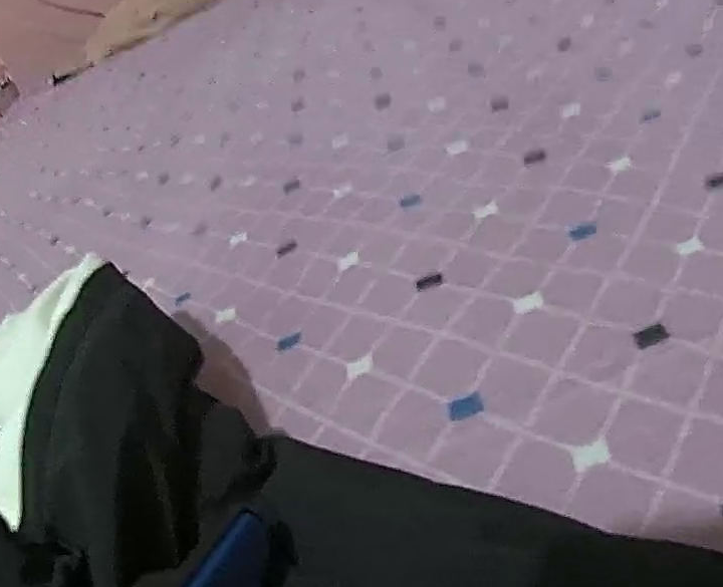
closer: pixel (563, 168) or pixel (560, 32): pixel (563, 168)
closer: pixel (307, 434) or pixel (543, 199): pixel (307, 434)
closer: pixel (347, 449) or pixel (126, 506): pixel (126, 506)
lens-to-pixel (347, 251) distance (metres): 0.247
